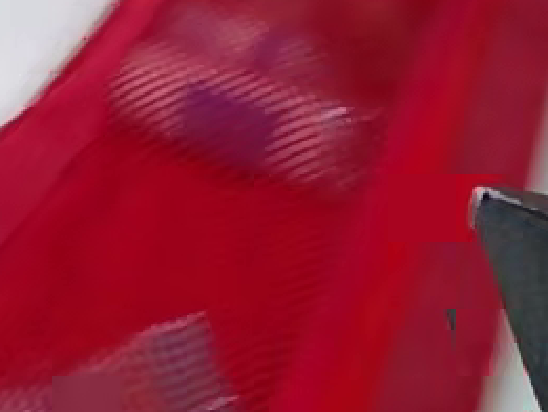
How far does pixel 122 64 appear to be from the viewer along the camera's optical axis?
30.7 centimetres

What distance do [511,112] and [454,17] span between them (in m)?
0.049

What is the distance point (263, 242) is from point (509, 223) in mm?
159

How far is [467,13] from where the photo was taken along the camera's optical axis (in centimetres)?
33.3

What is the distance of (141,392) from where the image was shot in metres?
0.223

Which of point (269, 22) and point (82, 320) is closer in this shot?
point (82, 320)

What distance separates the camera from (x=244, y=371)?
0.230m

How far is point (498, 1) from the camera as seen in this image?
13.48 inches

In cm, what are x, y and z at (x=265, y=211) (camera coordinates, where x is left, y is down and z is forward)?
(0.3, 0.2, 26.6)

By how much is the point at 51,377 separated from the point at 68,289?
0.029 m

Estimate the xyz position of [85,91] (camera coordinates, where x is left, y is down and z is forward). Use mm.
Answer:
(69, -42, 299)

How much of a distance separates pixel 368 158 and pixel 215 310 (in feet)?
0.248

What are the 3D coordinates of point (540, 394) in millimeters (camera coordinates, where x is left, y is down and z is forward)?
(-29, 20, 98)

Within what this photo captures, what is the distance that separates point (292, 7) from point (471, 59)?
0.071 m

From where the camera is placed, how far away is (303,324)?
0.791ft

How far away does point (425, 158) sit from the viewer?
28.2 centimetres

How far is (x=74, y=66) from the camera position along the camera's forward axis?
1.020ft

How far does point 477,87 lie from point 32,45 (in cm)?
16.9

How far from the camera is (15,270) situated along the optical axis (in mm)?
243
